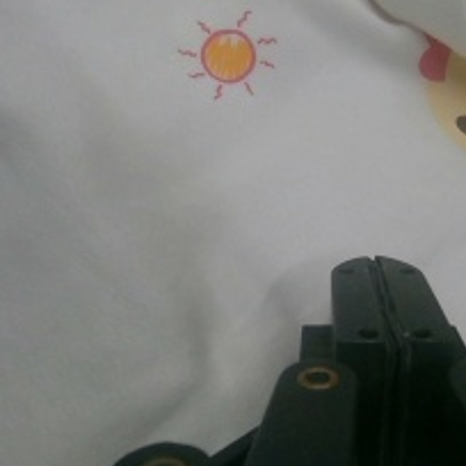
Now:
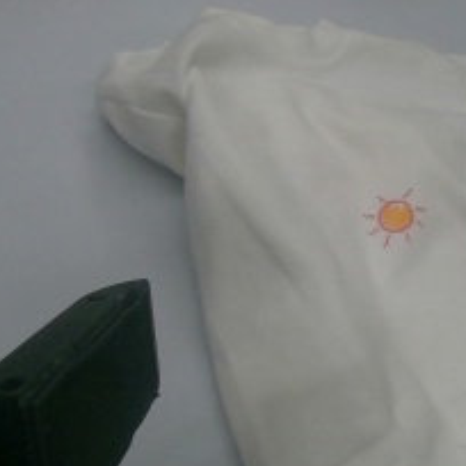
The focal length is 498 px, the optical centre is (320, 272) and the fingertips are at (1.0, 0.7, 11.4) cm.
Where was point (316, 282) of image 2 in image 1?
[46, 149]
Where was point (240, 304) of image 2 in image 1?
out of view
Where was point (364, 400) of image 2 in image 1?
[141, 347]
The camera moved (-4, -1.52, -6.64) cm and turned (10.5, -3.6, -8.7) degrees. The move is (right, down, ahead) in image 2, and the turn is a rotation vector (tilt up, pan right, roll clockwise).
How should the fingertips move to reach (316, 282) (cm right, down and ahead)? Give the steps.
Match in image 1: (46, 149)
Lens distortion: small
Corrected for the turn = (46, 149) rotated by (-10.5, 3.6, 8.7) degrees = (107, 210)
Parallax in x = 107 − 316 = -209 px
Pixels from centre = 107 − 320 = -213 px
Depth = (focal length × move right − pixels from centre × move ahead) / parallax = (498 × (-4) − (-213) × (-6.64)) / (-209) = (-1992 − 1414.32) / (-209) = -3406.32 / (-209) = 16.3 cm
Right of the camera = (x − centre x) × depth / focal length = (316 − 320) × 16.3 / 498 = -0.1 cm
Down from the camera = (y − centre y) × depth / focal length = (282 − 272) × 16.3 / 498 = 0.3 cm
Offset = (right, down, depth) − fingertips = (-0.1, 0.3, 16.3) − (1.0, 0.7, 11.4) = (-1.1, -0.4, 4.9) cm
Between the fingers? no
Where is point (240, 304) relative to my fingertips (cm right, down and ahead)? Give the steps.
Match in image 1: out of view, so can't triangulate
Depth by eye ≈ 16.4 cm
Right of the camera = (x − centre x) × depth / focal length = (240 − 320) × 16.4 / 498 = -2.6 cm
Down from the camera = (y − centre y) × depth / focal length = (304 − 272) × 16.4 / 498 = 1.1 cm
Offset = (right, down, depth) − fingertips = (-2.6, 1.1, 16.4) − (1.0, 0.7, 11.4) = (-3.6, 0.4, 5.0) cm
Between the fingers? no
